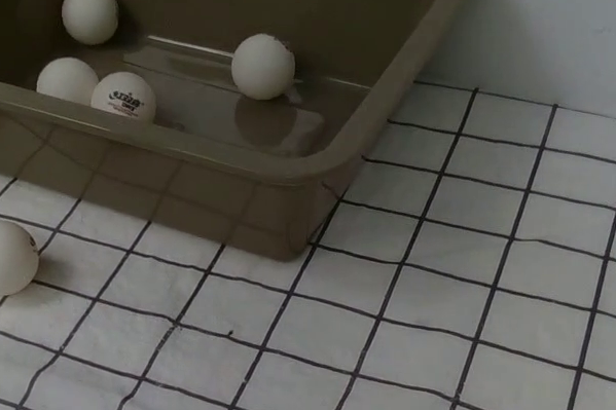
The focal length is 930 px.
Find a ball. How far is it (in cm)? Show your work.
Location: (261, 59)
Edge pixels: (263, 34), (263, 100)
Size in pixels = 100 − 34 = 66 px
Physical size ≈ 4.1 cm
Depth = focal length × physical size / size in pixels = 930 × 4.1 / 66 = 57.8 cm
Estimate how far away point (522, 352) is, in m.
0.457
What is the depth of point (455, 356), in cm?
46.0
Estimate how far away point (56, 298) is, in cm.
51.4
